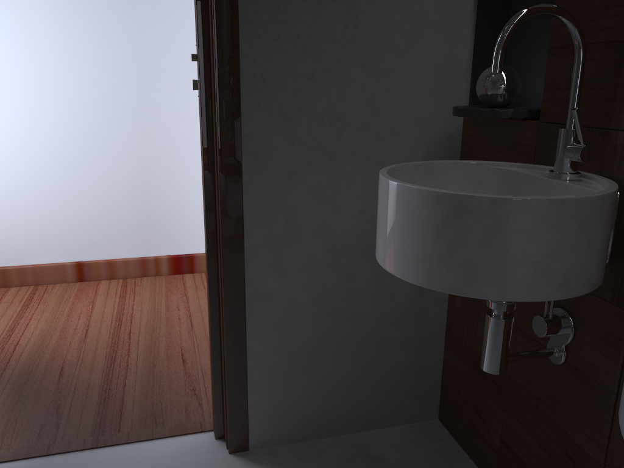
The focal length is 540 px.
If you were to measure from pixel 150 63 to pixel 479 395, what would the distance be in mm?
2170

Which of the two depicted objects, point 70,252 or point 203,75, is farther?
point 70,252

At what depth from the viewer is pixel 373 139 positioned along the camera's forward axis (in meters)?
1.42

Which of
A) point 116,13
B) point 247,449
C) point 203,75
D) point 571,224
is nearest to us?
point 571,224

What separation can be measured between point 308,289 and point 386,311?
0.83 ft

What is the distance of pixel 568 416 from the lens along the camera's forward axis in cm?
114

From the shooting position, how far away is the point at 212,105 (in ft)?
4.44

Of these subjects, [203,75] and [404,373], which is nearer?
[203,75]

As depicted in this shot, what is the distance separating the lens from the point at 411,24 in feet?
4.47

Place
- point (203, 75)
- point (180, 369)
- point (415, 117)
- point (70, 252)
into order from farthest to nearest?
point (70, 252)
point (180, 369)
point (415, 117)
point (203, 75)

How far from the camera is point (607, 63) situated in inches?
38.8

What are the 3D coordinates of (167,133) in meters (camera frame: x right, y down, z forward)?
(-0.74, -0.52, 2.79)

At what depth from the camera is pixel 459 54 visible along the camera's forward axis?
142 centimetres

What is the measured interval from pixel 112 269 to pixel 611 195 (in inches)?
100

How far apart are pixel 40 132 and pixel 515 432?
2449 mm

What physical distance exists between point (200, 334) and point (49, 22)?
162cm

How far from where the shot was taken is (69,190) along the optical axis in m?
2.74

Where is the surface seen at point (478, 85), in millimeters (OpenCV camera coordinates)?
(396, -352, 1283)

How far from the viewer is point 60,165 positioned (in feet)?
8.85

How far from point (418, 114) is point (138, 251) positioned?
77.1 inches

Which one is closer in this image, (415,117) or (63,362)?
(415,117)

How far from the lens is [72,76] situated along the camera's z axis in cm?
261

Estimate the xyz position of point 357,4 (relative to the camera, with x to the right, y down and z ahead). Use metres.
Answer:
(0.11, -0.56, 1.32)
